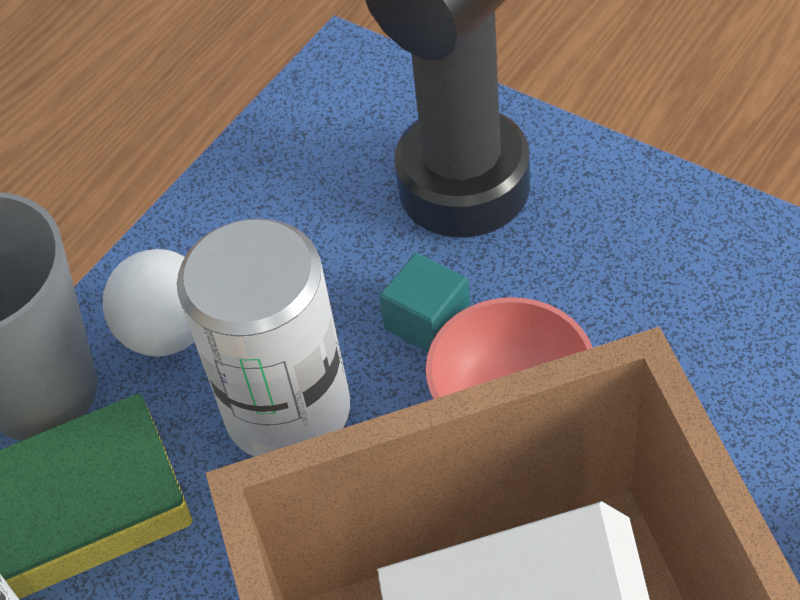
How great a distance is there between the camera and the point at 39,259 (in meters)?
0.701

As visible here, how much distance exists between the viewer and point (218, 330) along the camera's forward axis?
23.98 inches

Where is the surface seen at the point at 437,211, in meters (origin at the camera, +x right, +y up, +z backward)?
(0.021, 0.049, -0.760)

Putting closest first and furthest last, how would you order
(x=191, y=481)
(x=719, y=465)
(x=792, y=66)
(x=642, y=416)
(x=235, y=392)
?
(x=719, y=465) → (x=642, y=416) → (x=235, y=392) → (x=191, y=481) → (x=792, y=66)

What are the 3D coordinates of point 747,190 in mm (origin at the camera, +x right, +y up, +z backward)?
(196, 62, -782)

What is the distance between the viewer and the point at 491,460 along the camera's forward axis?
1.992 feet

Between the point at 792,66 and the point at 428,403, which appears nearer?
the point at 428,403

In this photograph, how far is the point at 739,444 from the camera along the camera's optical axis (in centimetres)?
68.7

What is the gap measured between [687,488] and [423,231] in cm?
26.1

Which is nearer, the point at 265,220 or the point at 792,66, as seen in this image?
the point at 265,220

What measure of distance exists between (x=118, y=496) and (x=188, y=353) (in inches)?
4.19

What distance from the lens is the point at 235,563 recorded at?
1.774 feet

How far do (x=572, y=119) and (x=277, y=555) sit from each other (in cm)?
34.4

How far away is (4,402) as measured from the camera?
68.4cm

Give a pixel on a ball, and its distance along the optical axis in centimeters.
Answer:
(147, 304), 70.7 centimeters

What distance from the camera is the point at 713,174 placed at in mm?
791

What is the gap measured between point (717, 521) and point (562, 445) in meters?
0.089

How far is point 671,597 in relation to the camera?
0.640m
